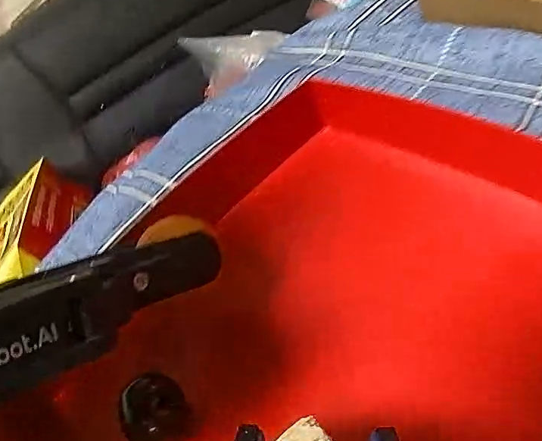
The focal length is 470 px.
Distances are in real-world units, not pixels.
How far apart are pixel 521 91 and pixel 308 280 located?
0.165 m

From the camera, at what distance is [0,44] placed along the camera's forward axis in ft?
2.945

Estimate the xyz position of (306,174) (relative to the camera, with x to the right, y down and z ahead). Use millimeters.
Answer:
(18, -23, 234)

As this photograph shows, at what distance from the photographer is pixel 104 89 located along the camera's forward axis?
3.118ft

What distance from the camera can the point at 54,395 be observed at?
19.3 cm

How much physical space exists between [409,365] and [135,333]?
12.3 cm

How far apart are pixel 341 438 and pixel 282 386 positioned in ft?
0.098

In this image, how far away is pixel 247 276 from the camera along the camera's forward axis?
0.656 feet

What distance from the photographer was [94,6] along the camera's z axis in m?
0.914

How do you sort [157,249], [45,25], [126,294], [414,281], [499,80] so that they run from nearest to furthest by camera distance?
[126,294], [157,249], [414,281], [499,80], [45,25]

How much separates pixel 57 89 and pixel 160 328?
0.901 metres

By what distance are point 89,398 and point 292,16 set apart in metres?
1.002

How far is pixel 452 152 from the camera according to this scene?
194mm

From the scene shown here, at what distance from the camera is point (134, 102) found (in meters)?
0.962

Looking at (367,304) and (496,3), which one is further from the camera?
(496,3)

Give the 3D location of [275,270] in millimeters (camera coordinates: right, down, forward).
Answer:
(2, 21, 196)

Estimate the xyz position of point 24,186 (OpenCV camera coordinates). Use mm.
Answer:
(-487, -89, 833)

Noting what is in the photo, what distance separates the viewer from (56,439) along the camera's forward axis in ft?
0.579

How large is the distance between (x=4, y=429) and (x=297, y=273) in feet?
0.483

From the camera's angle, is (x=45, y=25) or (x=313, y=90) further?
(x=45, y=25)

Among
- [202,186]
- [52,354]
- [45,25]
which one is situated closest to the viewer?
[52,354]

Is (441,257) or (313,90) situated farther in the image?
(313,90)

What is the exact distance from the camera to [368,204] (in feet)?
0.671
